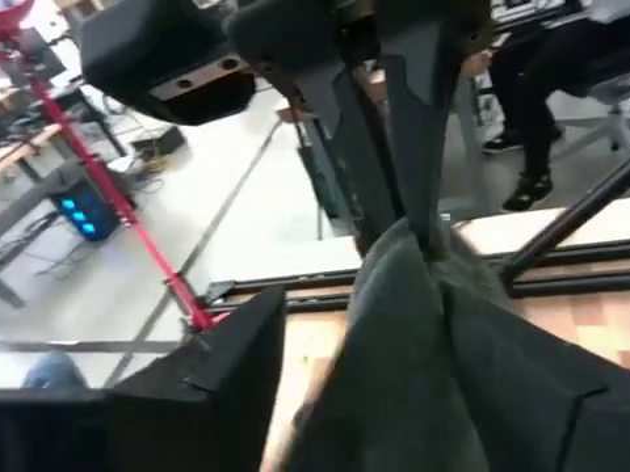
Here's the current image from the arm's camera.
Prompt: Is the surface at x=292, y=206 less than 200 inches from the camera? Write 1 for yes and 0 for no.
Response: 1

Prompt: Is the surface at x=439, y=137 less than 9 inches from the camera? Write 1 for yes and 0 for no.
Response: 1

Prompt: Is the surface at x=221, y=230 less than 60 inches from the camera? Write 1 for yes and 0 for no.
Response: 0

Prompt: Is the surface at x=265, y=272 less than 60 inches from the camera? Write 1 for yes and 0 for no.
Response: 1

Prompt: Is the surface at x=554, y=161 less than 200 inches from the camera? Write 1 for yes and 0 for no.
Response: 1

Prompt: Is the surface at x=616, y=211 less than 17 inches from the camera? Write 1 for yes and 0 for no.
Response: 0

